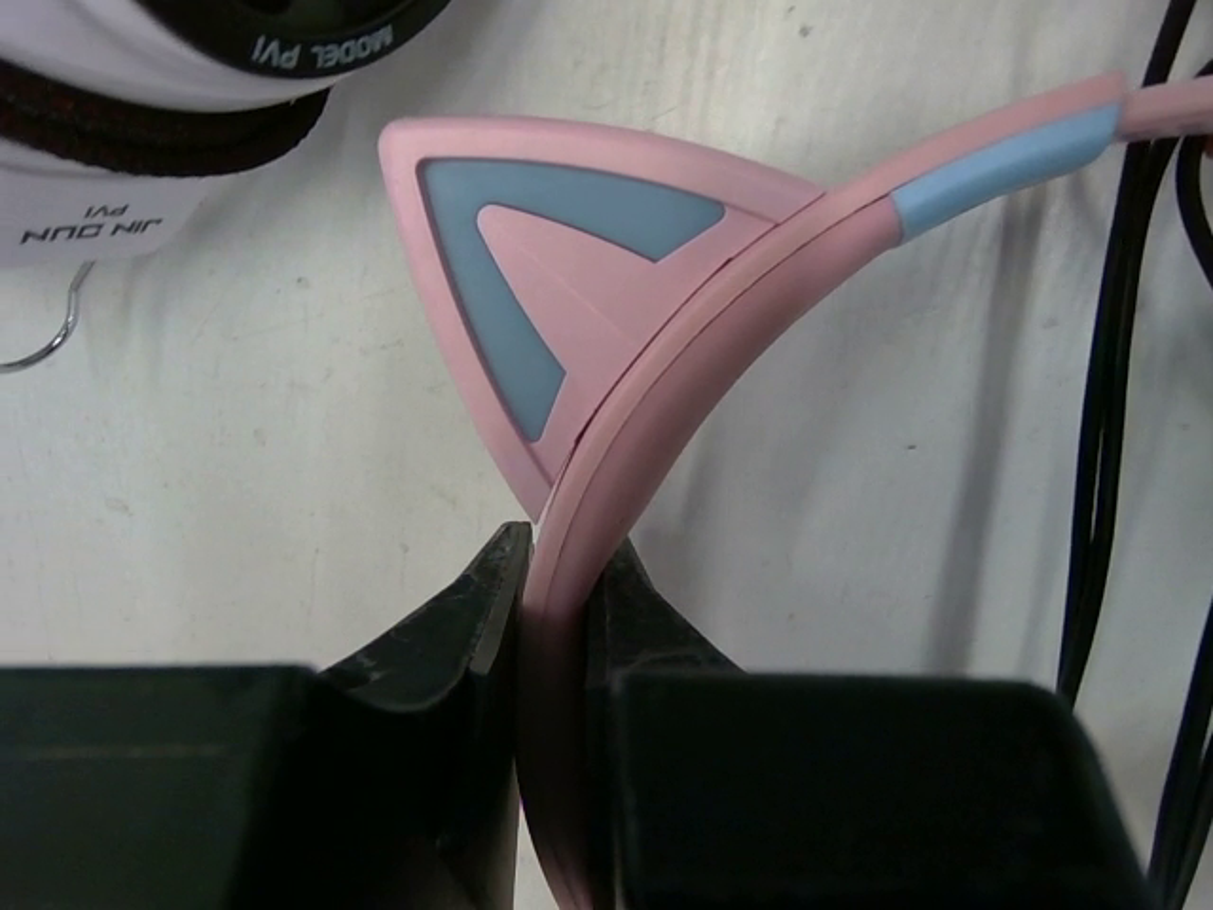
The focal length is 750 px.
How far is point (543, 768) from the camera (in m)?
0.108
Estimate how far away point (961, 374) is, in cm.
13.5
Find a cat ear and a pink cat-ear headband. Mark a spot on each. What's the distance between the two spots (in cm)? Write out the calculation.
Cat ear: at (558, 237), depth ≈ 9.5 cm
Pink cat-ear headband: at (603, 273), depth ≈ 9.5 cm
Difference in the image plane ≈ 0.7 cm
Depth difference = 9.5 - 9.5 = 0.0 cm
Distance = √(difference in the image plane² + depth difference²) = √(0.7² + 0.0²) = 0.7 cm
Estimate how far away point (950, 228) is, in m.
0.127
